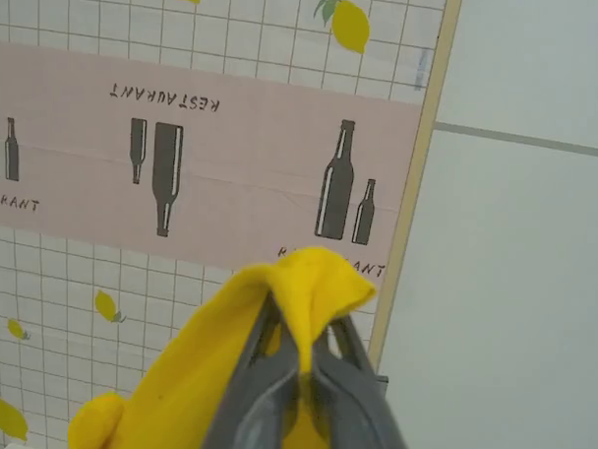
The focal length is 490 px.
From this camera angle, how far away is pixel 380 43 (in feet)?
2.25

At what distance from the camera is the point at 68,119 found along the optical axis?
0.77m

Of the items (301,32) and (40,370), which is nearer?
(301,32)

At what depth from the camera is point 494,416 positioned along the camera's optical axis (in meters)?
0.99

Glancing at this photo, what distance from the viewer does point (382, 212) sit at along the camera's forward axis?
742 millimetres

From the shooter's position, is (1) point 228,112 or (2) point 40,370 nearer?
(1) point 228,112

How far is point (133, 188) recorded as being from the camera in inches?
30.75

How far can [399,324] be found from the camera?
0.96 m

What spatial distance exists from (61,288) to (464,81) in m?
0.79

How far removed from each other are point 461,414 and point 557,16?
0.77m

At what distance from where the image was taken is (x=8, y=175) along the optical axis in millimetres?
800

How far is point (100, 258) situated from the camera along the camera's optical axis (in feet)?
2.68

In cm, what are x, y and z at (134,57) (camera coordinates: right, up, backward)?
(-24.6, 24.9, -73.0)

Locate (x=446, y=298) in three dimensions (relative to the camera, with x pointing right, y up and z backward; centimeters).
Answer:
(28.8, -14.6, -94.8)

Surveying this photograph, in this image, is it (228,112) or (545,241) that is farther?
(545,241)

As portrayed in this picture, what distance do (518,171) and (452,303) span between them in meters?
0.27

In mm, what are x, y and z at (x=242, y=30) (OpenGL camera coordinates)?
(-80, 277, -703)

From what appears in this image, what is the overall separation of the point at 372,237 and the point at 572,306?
0.46m

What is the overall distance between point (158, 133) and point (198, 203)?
123 millimetres

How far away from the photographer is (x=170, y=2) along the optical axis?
0.71 m

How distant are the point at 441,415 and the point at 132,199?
0.76 m
